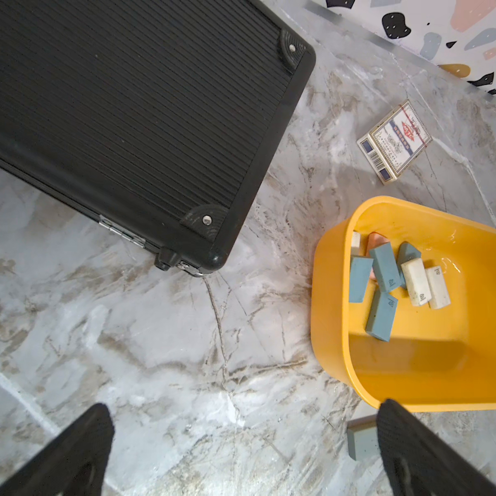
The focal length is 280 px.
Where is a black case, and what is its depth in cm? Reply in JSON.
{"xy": [132, 104], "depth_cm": 18.0}
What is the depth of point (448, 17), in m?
0.367
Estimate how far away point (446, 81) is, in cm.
40.0
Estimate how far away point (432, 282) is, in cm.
31.8
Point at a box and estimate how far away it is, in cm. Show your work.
Pixel: (396, 140)
Edge pixels: (380, 122), (412, 161)
Apparent span = √((412 - 380)² + (161 - 122)²) = 50 px
True span ≈ 5.6 cm
Depth = focal length × true span / apparent span = 280 × 5.6 / 50 = 31.4 cm
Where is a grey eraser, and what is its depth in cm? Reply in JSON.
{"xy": [363, 438], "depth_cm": 26.4}
